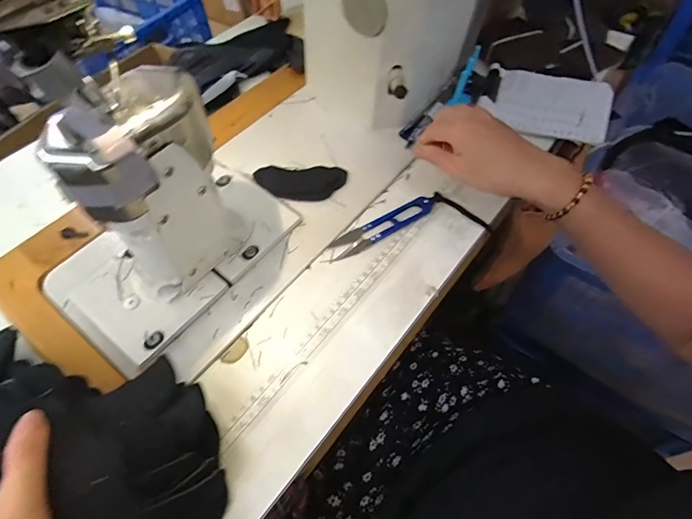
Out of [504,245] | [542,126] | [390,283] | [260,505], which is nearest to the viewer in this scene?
[260,505]

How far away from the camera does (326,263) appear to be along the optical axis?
1.343 feet

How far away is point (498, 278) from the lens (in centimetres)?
62.0

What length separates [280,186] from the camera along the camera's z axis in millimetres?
453

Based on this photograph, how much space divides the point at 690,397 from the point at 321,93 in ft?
2.403

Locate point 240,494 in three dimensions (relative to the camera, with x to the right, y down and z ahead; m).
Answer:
(-0.076, 0.168, 0.296)

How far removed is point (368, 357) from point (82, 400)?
0.212 meters

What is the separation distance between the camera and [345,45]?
435 millimetres

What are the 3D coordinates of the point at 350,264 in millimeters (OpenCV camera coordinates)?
(5, 5, 406)

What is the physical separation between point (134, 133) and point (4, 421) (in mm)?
199

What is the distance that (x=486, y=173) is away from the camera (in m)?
0.378

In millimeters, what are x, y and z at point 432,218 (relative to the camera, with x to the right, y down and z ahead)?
(90, -42, 433)

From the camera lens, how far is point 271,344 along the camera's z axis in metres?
0.362

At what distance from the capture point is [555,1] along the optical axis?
56.0 centimetres

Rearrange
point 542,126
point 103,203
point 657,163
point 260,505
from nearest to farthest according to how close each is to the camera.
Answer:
point 103,203 < point 260,505 < point 542,126 < point 657,163

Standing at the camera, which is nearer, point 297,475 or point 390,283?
point 297,475

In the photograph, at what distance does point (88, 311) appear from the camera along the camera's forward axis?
0.365 meters

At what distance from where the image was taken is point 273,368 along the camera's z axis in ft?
1.150

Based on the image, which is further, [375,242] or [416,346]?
[416,346]

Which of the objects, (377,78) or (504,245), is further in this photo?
(504,245)

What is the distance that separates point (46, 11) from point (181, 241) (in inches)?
6.97

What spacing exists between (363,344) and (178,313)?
16.5 cm

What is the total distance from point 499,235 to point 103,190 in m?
0.462
